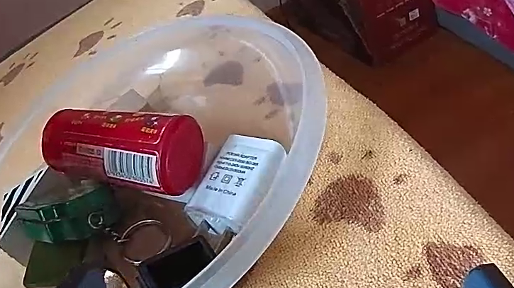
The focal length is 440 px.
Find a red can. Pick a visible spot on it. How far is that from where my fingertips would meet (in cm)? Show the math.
Where the fingertips would meet: at (290, 262), depth ≈ 12.9 cm
Red can: at (156, 152), depth ≈ 16.9 cm
Ahead = object depth - fingertip depth = 16.9 - 12.9 = 4.0 cm
Right of the fingertips ≈ -5.3 cm
Down from the fingertips ≈ -3.2 cm
Total distance = sqrt(ahead^2 + right^2 + down^2) = sqrt(4.0^2 + (-5.3)^2 + (-3.2)^2) = 7.4 cm
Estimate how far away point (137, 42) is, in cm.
29.2
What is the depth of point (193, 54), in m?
0.308
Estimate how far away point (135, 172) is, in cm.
17.5
